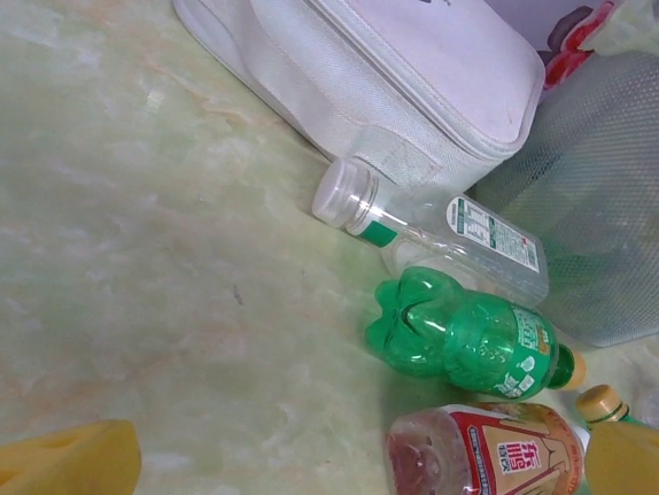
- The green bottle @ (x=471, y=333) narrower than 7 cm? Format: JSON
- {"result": true}
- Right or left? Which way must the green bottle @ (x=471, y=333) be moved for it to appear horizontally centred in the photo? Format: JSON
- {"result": "left"}
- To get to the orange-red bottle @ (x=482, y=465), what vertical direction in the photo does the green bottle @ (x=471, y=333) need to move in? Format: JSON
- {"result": "down"}
